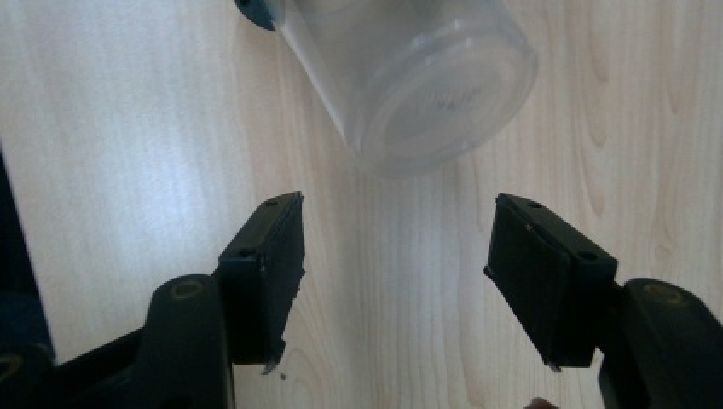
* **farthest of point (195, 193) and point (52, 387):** Point (195, 193).
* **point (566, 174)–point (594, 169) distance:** 2.2cm.
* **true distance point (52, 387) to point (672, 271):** 37.4cm.
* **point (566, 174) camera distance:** 25.3cm.
